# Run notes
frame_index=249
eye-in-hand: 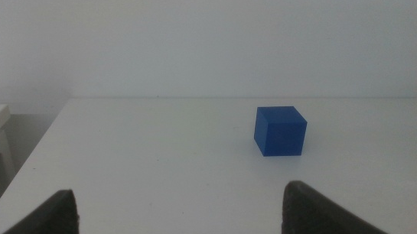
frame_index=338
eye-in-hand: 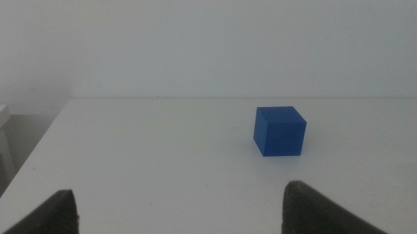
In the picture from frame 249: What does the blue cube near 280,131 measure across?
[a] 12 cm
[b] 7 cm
b
